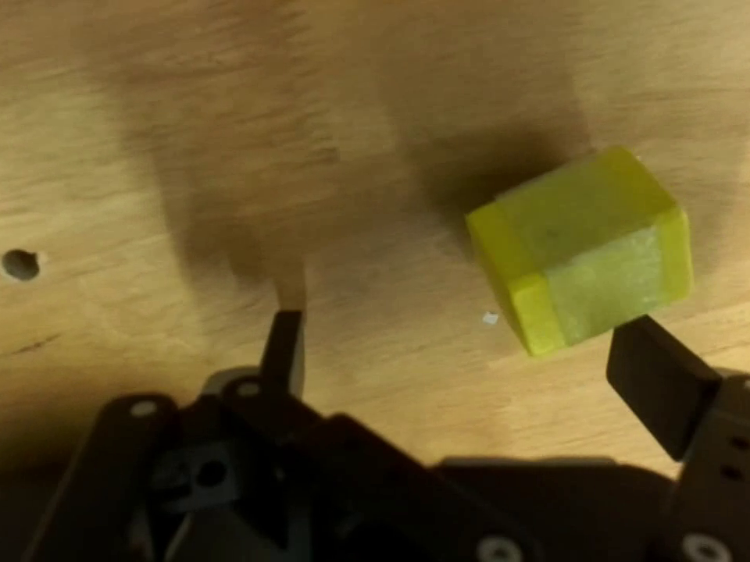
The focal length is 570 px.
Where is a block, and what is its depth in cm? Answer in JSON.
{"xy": [580, 249], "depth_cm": 12.3}
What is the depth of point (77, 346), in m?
0.170
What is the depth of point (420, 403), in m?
0.197
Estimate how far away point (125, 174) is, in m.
0.146
